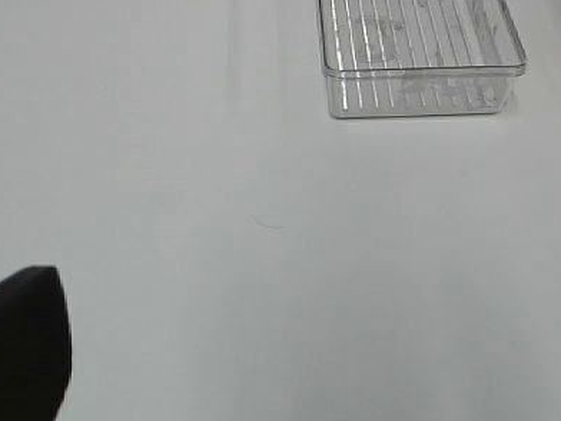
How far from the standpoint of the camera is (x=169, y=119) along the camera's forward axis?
1.560 feet

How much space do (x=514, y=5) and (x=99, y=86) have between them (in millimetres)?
325

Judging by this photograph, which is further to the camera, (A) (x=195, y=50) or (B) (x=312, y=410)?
(A) (x=195, y=50)

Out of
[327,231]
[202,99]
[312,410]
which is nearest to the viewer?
[312,410]

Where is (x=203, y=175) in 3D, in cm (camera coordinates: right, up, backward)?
(-4.8, 2.2, -44.8)

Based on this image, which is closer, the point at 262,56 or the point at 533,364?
the point at 533,364

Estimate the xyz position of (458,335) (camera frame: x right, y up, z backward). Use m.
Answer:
(0.096, -0.067, -0.384)

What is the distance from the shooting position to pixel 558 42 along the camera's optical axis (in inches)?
20.31

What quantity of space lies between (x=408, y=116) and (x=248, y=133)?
0.110 m

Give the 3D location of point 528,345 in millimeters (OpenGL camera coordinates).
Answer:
(133, -72, -380)

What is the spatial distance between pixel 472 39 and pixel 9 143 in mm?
332

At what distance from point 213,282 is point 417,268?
0.115 metres

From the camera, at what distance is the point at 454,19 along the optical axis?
20.93 inches

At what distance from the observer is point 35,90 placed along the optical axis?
0.491 m

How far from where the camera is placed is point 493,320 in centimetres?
38.9

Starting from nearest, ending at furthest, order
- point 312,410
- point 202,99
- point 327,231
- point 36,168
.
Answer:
point 312,410 < point 327,231 < point 36,168 < point 202,99

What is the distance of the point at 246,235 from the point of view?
0.423 m

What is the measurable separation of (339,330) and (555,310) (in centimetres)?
12.1

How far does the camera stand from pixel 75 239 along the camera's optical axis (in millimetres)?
424

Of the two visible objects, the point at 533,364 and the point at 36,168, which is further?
the point at 36,168

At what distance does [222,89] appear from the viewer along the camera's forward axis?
0.490 meters

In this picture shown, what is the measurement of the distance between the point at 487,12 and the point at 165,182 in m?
0.261

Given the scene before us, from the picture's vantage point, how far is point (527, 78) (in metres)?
0.495
